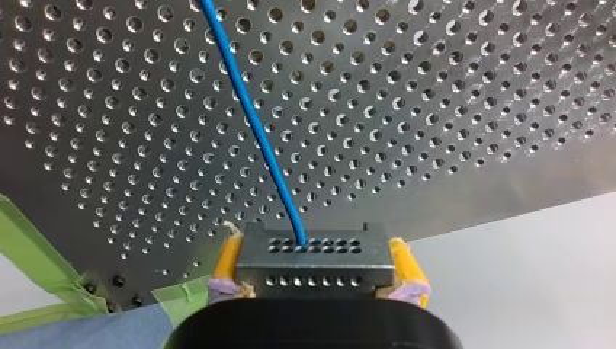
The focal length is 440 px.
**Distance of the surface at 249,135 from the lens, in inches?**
11.8 inches

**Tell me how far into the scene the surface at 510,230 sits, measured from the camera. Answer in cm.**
37.0 centimeters

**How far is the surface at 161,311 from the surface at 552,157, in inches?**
16.1 inches

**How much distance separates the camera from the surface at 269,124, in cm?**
29.7 centimeters

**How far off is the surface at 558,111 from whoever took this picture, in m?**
0.292 meters

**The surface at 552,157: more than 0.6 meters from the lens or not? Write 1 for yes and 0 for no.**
0

